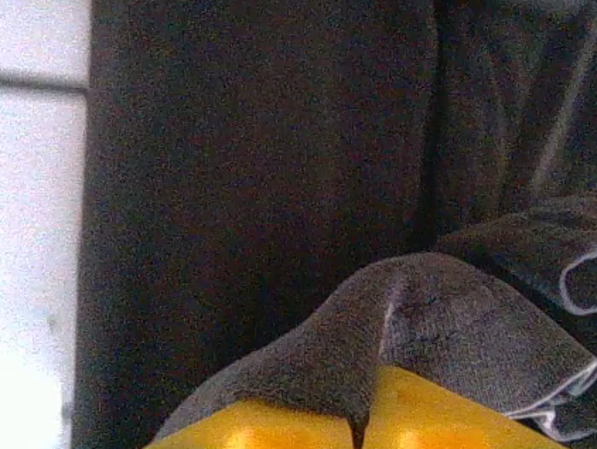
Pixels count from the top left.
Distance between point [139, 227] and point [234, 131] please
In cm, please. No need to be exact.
Roughly 4 cm.
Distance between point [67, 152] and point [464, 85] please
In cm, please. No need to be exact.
Roughly 14 cm.
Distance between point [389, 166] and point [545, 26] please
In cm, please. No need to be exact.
Roughly 9 cm.
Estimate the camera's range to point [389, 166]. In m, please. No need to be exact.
I'd say 0.20 m.
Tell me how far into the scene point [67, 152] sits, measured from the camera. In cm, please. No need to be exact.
The camera is 16 cm from point [67, 152].
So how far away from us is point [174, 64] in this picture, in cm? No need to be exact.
Maybe 16 cm.
